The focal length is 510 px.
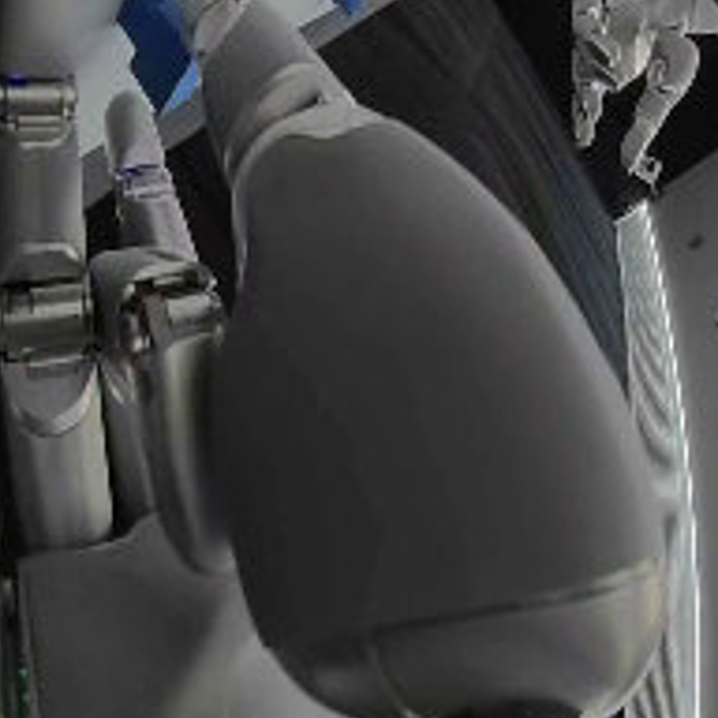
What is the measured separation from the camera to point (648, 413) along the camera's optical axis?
6.482 ft

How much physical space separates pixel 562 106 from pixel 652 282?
3.314 feet

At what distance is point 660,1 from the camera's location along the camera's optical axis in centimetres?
32.0

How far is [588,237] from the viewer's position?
93.13 inches

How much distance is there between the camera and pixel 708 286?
2115 mm

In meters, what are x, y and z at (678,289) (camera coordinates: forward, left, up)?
(2.272, -1.592, 0.188)

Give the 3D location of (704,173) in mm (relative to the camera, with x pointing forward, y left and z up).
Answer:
(2618, -2126, 751)

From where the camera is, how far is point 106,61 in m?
0.129

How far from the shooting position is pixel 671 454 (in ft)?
5.792

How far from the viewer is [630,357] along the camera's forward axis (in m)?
2.270

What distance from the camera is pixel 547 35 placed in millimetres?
2597

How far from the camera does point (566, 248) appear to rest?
1971mm

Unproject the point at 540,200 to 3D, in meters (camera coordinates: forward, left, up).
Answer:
(1.867, -0.714, 0.463)
